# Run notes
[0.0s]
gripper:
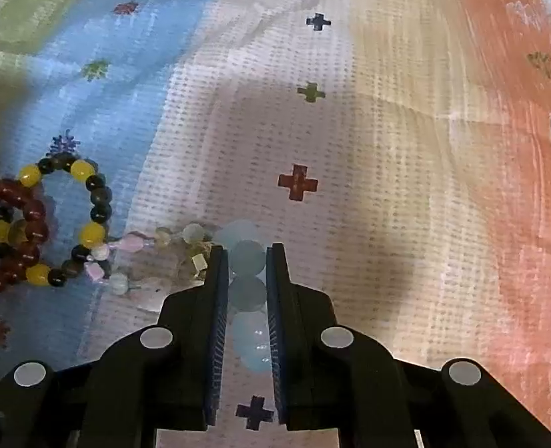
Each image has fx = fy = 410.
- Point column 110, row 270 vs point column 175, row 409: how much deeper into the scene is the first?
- 12.1 centimeters
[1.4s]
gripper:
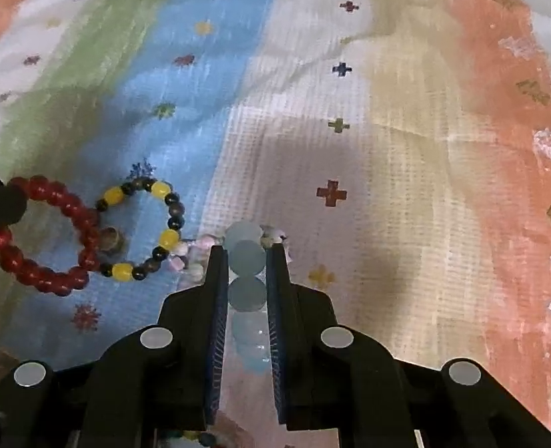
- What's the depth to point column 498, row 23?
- 35.4 centimeters
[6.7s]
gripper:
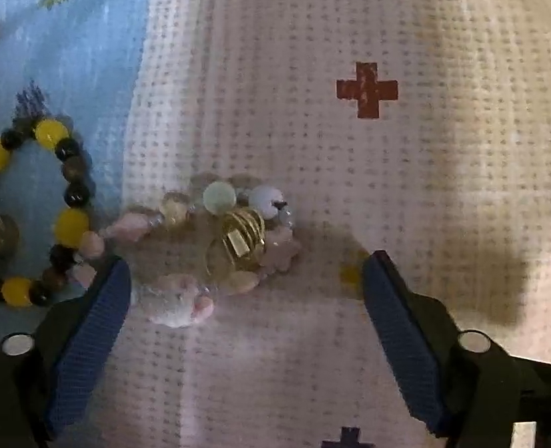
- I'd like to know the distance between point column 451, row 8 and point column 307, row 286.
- 10.6 centimeters
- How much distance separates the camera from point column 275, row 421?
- 11.7 centimeters
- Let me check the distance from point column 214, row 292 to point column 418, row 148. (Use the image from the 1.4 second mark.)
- 23.1 centimeters
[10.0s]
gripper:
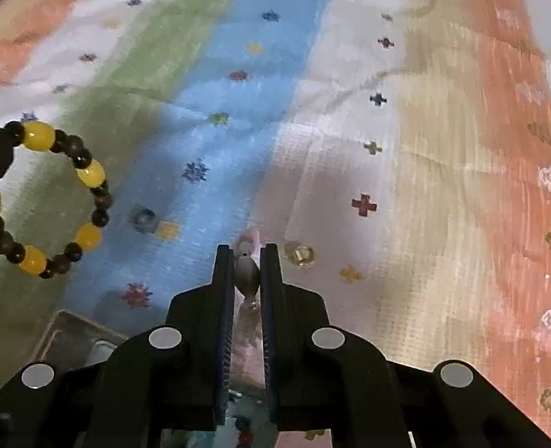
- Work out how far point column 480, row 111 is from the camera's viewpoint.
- 36.3 centimeters
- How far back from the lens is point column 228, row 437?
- 23.1 centimeters
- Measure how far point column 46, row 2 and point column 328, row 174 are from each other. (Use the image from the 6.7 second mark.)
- 15.4 centimeters
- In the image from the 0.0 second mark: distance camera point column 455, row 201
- 20.6 centimeters
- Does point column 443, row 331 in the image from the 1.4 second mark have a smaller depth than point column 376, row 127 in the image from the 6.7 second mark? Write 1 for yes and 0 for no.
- 0
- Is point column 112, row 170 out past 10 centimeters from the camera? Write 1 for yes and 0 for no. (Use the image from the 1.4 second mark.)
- 1
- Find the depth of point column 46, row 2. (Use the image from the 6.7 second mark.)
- 15.1 centimeters
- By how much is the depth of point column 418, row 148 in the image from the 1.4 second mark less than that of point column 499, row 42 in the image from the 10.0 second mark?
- 14.2 centimeters
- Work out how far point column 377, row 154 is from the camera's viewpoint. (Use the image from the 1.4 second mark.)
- 28.2 centimeters
